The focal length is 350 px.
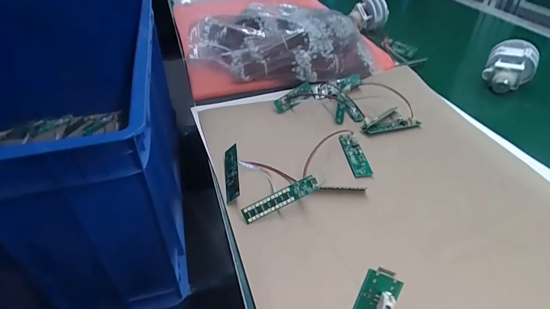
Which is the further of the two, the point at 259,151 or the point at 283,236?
the point at 259,151

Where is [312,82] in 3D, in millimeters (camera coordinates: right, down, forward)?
(64, -125, 607)

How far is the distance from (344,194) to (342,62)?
0.953 ft

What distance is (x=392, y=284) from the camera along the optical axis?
0.17 metres

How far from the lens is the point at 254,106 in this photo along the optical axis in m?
0.55

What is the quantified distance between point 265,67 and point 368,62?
7.11 inches

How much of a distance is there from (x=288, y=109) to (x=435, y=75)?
0.91 metres

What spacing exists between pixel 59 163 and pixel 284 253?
22.3cm

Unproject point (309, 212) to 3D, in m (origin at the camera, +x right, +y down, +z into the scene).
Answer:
(0.035, 0.059, 0.356)

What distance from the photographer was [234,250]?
0.34m

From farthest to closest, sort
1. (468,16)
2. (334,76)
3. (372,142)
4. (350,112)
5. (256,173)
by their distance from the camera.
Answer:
(468,16), (334,76), (350,112), (372,142), (256,173)

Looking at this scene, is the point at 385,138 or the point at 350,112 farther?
the point at 350,112

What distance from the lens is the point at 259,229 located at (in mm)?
363

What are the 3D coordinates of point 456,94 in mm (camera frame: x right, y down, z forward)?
(598, -198, 1155)

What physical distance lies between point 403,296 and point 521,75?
503 millimetres

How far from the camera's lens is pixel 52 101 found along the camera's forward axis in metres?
0.82

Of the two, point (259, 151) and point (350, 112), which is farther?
point (259, 151)

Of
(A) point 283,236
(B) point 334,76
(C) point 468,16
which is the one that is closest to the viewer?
(A) point 283,236

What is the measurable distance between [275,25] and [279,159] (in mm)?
239

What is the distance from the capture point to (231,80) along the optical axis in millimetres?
582

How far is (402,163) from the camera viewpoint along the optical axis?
1.425ft

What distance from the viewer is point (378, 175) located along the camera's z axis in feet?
1.37

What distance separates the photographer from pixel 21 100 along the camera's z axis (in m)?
0.83
